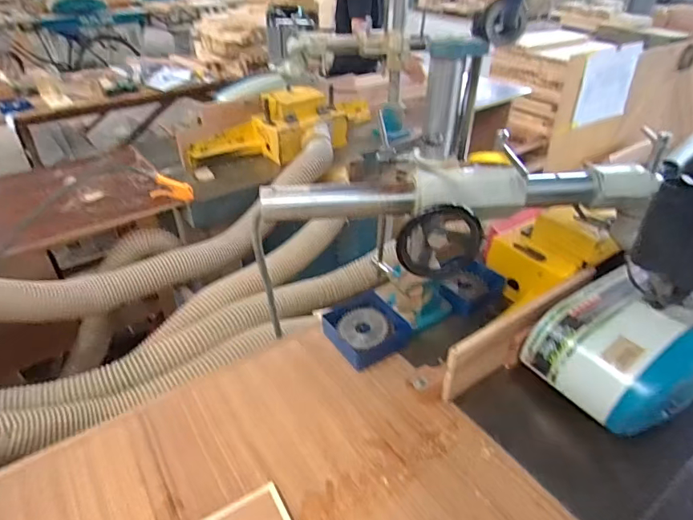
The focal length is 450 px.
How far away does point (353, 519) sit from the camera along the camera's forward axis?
72.1cm

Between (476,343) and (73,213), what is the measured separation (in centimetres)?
142.6

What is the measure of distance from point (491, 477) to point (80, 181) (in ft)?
5.816

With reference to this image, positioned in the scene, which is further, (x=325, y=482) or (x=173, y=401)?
(x=173, y=401)

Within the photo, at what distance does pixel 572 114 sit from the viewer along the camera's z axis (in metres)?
1.397

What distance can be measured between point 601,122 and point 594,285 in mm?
809

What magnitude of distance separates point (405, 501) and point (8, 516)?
2.123ft

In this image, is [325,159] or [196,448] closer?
[196,448]

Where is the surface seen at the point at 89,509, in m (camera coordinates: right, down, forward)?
(-0.420, 0.407, 0.731)

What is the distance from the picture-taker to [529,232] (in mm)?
1176

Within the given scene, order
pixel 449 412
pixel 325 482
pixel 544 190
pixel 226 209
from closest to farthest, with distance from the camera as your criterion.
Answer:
pixel 325 482
pixel 449 412
pixel 544 190
pixel 226 209

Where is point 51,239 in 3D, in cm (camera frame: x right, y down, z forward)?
(-93.5, -6.5, 142.0)

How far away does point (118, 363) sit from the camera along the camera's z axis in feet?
3.739

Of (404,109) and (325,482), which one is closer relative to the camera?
(325,482)

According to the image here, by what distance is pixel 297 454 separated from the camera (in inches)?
32.16

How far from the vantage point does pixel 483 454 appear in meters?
0.823

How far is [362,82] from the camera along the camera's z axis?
2280 mm

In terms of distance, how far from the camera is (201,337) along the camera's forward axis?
1.223m

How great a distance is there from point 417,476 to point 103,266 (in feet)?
4.090

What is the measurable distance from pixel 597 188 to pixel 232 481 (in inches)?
34.68

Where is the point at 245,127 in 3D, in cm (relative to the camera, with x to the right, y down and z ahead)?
(-43.3, -56.7, 192.5)

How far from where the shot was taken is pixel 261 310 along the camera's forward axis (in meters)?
1.272

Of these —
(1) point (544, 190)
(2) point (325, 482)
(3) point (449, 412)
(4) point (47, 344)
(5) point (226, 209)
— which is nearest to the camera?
(2) point (325, 482)
